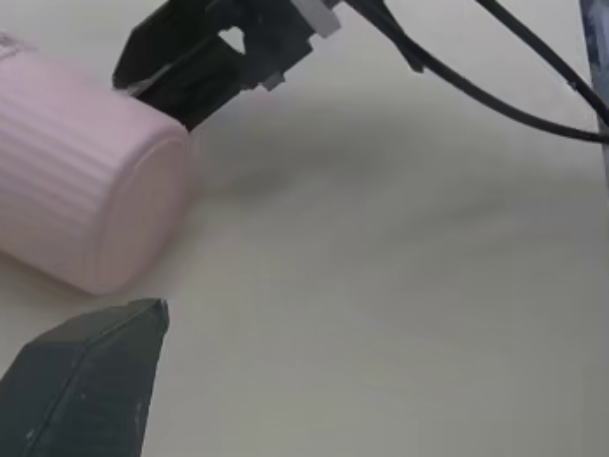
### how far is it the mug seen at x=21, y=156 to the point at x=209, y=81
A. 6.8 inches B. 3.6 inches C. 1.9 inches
B. 3.6 inches

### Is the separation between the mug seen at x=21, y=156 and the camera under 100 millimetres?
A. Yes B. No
B. No

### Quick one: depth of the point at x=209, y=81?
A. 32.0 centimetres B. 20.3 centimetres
A. 32.0 centimetres

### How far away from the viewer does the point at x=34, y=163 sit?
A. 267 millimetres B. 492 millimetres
A. 267 millimetres

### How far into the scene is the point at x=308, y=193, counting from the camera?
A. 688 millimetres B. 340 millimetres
B. 340 millimetres

